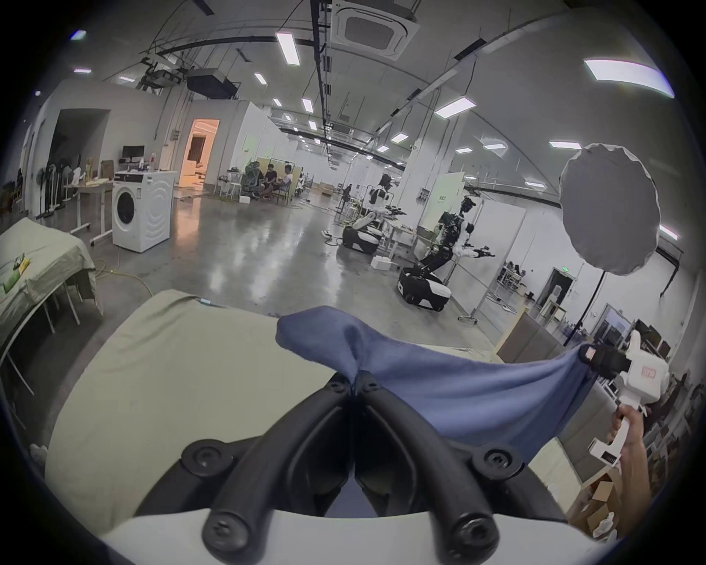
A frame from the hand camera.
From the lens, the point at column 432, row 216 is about 3.9 metres away.
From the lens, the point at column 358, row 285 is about 2.6 metres away.
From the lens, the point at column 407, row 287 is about 2.6 metres away.
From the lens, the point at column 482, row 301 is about 2.6 metres away.
